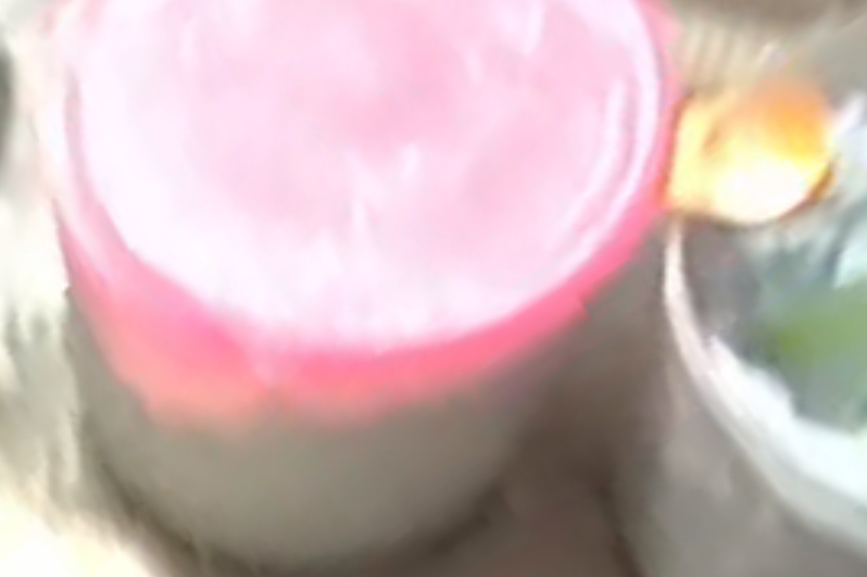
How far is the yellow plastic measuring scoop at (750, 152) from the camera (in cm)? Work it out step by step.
Opposite edges: (671, 152), (837, 151)
Physical size: about 4.3 cm
Apparent size = sqrt((837 - 671)^2 + (152 - 151)^2) = 166 px
Focal length: about 2360 px
Distance from the camera = focal length * physical size / apparent size = 2360 * 4.3 / 166 = 61.1 cm
